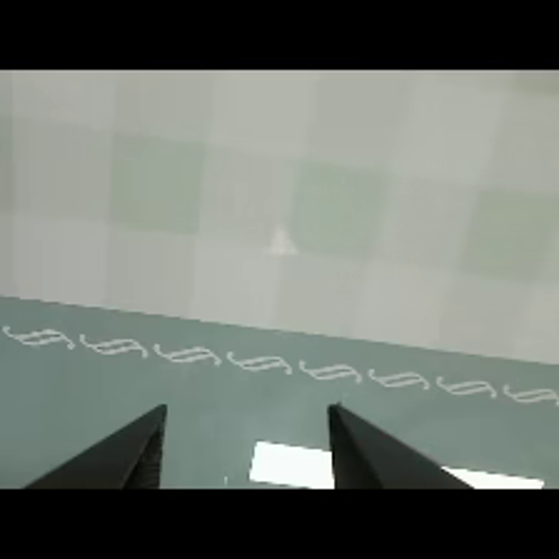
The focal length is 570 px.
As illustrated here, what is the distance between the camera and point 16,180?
24.9 centimetres

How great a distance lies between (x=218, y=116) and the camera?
24.1 centimetres

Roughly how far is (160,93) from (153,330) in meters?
0.11

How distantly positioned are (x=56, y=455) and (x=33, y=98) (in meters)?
0.18

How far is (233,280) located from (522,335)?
145mm

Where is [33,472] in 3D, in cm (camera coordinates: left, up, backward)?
(11.1, -8.6, -30.5)

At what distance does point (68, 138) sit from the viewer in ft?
0.80

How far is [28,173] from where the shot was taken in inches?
9.76

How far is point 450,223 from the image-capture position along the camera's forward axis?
0.26m

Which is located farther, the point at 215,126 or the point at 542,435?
the point at 542,435

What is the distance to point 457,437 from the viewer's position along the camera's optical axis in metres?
0.30

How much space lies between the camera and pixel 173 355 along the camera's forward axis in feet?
0.93

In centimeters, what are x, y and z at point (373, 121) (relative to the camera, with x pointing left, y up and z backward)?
(-5.6, 8.1, -24.4)

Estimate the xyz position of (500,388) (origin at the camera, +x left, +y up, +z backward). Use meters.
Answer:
(-0.132, -0.039, -0.293)

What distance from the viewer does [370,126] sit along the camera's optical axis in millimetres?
245

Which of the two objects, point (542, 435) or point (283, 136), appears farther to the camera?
point (542, 435)

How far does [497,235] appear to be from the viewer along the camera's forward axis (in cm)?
26.4

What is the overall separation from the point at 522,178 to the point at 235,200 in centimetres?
12.8

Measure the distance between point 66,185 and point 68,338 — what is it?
0.241 ft

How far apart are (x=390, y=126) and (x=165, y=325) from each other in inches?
5.35
